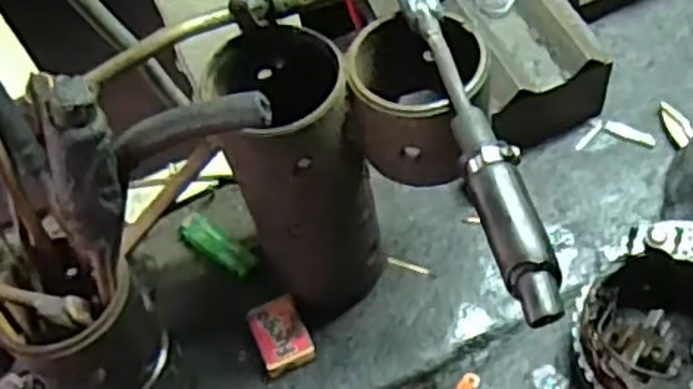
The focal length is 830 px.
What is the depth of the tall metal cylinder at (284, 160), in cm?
59.7
